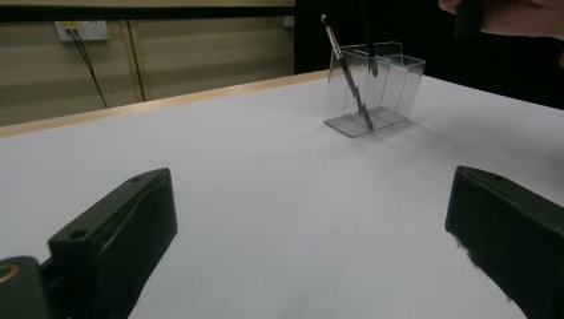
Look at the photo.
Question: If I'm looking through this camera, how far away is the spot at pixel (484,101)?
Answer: 52.0 cm

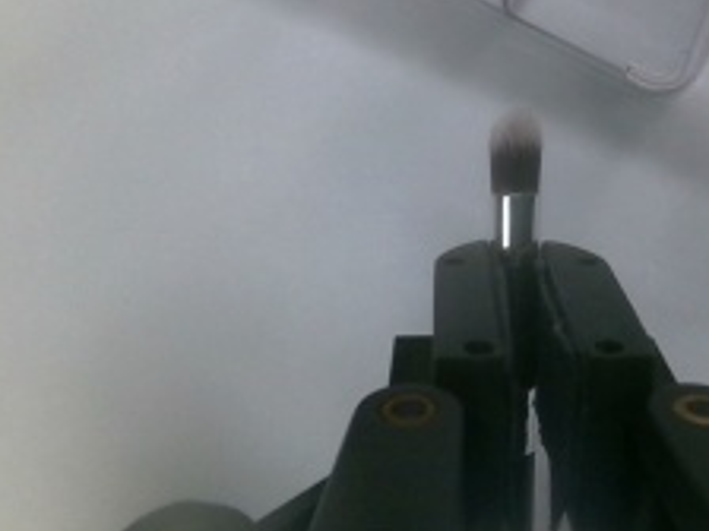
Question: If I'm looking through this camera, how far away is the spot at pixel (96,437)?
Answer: 16.5 cm

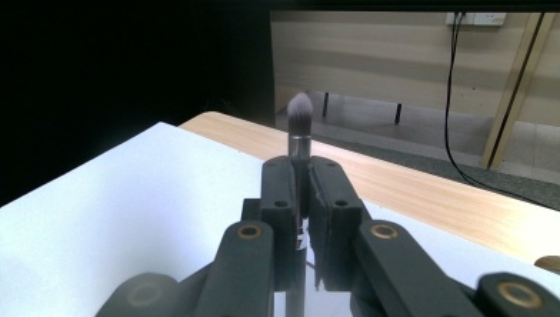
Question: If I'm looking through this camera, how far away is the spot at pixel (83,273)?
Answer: 28.3 cm

